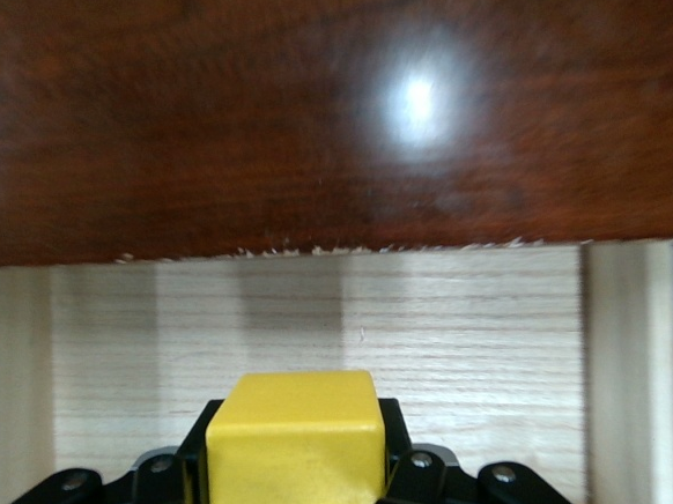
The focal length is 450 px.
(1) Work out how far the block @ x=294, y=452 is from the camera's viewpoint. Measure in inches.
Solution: 4.8
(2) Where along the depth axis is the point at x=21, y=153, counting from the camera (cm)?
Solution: 17.0
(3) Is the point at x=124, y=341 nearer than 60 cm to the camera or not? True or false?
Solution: true
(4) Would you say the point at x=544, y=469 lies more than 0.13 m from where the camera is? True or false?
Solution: true
